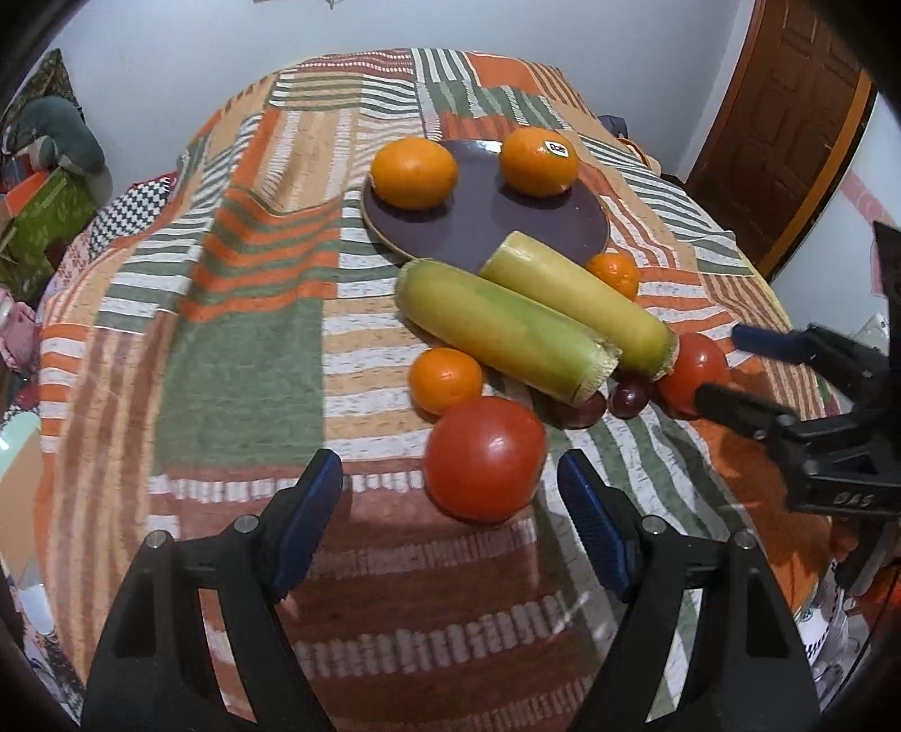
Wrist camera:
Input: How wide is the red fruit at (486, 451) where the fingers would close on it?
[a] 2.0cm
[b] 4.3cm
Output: [b]
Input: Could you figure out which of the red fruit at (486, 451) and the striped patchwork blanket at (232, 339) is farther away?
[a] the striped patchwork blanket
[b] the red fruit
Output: [a]
